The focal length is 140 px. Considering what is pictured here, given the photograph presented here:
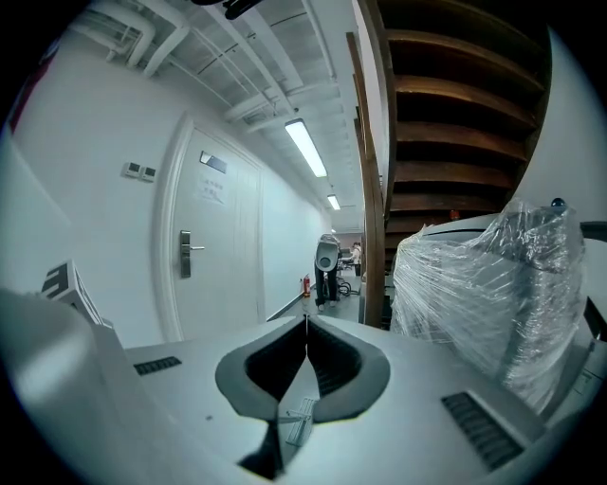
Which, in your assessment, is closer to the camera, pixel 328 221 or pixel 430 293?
pixel 430 293

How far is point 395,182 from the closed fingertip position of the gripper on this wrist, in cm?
114.8

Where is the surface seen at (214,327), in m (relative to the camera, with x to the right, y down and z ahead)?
(-0.852, 0.769, 1.084)

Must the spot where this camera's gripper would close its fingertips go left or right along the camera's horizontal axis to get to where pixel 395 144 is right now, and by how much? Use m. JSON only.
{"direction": "right", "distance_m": 0.558}

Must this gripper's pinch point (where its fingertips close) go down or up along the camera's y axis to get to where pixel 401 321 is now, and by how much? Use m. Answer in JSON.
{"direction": "down", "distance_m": 0.268}

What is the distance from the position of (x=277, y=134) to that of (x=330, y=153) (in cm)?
99.4

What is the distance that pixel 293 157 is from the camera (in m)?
2.385

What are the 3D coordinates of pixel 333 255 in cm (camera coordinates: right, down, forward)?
(41.6, 16.5, 218.4)

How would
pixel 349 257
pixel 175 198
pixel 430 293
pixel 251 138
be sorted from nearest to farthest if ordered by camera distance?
pixel 430 293 → pixel 175 198 → pixel 251 138 → pixel 349 257

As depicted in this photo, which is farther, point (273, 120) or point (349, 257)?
point (349, 257)

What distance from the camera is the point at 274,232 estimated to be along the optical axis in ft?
6.860

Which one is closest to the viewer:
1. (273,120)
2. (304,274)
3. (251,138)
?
(273,120)

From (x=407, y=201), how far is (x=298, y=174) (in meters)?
2.468

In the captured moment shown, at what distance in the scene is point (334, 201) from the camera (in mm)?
3739

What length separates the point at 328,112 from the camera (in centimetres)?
140.6

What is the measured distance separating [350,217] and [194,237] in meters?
4.641

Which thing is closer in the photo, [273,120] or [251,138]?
[273,120]

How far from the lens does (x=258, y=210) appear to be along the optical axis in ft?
5.735

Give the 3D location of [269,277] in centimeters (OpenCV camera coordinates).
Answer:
(-51.8, 45.8, 195.1)

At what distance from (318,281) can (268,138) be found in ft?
8.048

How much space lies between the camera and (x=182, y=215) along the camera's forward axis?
87.8 centimetres

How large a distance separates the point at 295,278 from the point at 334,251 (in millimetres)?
1024

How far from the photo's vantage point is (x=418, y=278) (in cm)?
40.4

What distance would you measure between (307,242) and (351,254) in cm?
191.8

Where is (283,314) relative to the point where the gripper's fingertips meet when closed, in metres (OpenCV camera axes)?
(-0.381, 1.098, 2.106)

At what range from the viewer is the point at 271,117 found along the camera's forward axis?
123.0cm

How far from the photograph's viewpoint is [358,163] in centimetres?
254.6
